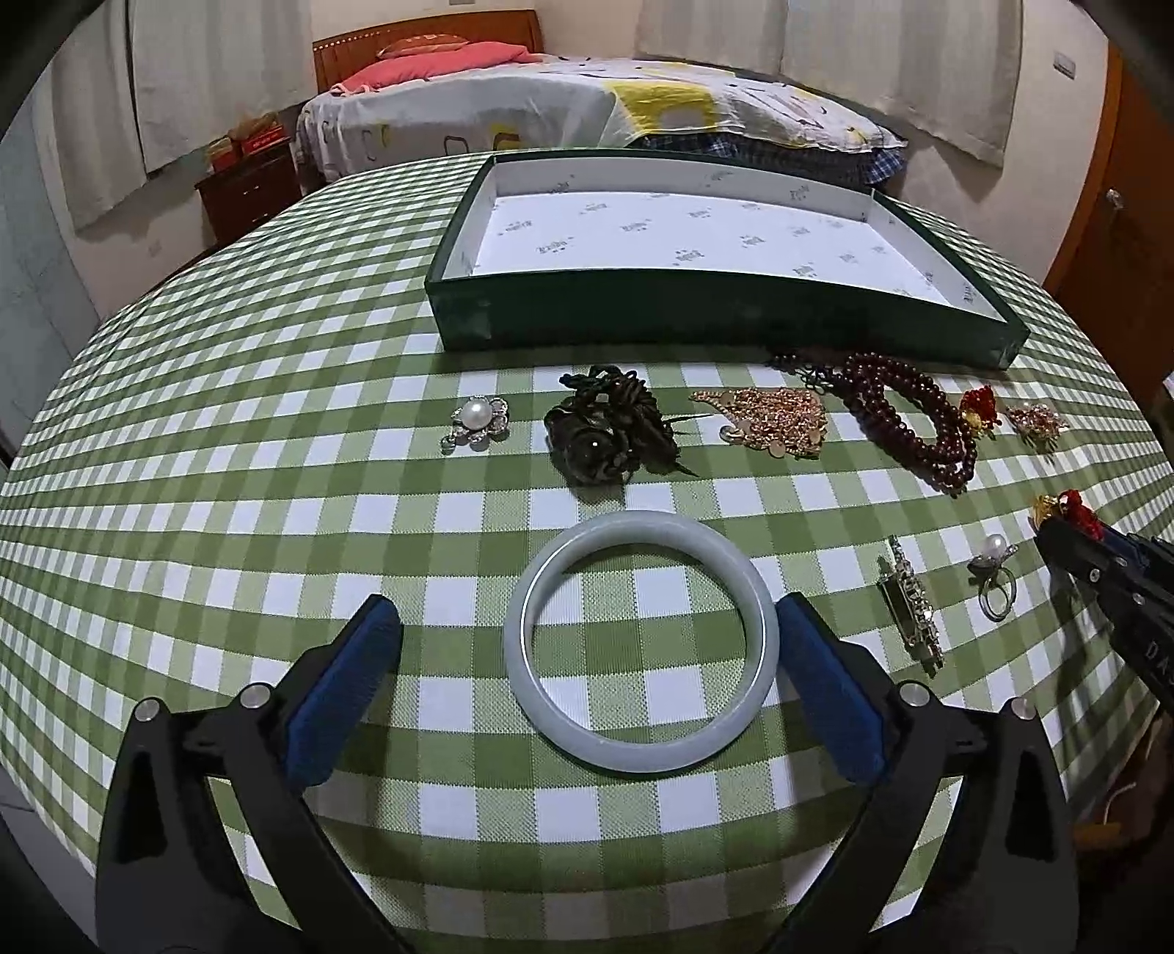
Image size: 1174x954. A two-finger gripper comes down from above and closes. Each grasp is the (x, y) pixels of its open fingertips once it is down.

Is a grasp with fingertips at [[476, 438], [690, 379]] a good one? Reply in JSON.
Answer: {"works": true}

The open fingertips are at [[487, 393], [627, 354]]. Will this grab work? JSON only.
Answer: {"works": false, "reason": "misses"}

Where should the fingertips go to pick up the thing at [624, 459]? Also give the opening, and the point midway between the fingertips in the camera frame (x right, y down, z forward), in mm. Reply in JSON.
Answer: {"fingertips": [[496, 462], [701, 398]], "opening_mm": 74, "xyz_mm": [6, -15, 147]}

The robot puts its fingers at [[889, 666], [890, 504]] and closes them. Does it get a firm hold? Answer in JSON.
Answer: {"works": false, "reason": "slips"}

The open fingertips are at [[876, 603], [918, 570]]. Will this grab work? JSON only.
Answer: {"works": true}

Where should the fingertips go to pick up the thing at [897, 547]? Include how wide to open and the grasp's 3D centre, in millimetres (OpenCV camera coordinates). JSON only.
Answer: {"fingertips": [[878, 627], [935, 586]], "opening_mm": 31, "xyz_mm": [99, 41, 108]}

